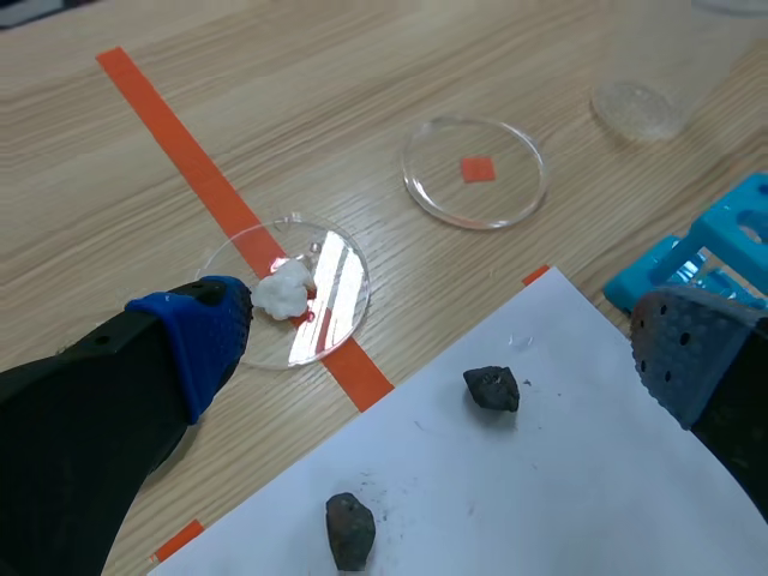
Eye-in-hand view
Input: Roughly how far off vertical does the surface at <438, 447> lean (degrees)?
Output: 89
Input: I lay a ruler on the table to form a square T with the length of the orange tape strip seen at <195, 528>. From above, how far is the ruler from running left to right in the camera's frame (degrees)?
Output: 48
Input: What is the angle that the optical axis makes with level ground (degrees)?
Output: 60
